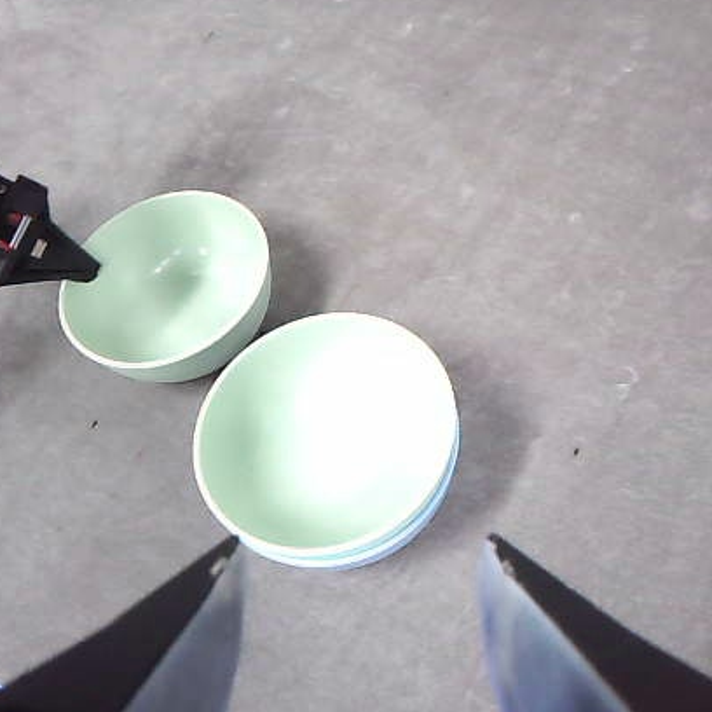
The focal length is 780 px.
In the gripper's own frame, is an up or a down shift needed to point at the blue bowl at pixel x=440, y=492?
down

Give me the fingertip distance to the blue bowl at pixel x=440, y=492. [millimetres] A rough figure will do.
about 252mm

